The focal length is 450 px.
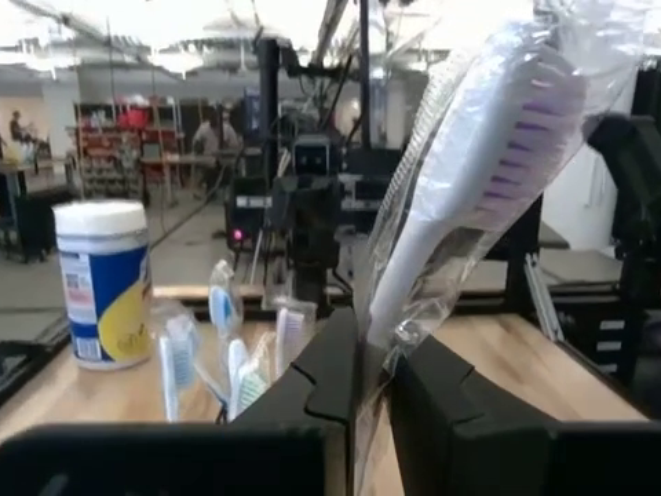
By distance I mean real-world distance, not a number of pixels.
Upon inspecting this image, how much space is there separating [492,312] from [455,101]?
769 millimetres

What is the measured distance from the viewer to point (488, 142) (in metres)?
0.076

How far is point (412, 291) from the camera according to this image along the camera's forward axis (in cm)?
8.9

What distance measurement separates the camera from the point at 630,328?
2.728 feet

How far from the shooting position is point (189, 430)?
35mm

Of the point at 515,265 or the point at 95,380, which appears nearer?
the point at 95,380

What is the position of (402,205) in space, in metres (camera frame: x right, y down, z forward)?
(0.014, -0.008, 0.088)

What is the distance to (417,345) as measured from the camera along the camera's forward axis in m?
0.087

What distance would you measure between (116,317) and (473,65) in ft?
1.931

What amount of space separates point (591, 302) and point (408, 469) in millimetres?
869

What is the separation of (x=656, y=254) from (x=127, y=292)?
86.6cm

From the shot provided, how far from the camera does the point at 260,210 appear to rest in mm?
539

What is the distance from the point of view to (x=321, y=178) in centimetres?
52.8

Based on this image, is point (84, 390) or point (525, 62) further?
point (84, 390)

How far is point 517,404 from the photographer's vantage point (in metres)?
0.062

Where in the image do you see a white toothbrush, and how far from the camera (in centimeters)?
(468, 186), 7.9 centimeters

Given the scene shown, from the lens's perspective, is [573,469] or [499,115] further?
[499,115]

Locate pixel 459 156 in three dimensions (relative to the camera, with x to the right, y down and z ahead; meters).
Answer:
(0.023, -0.016, 0.079)
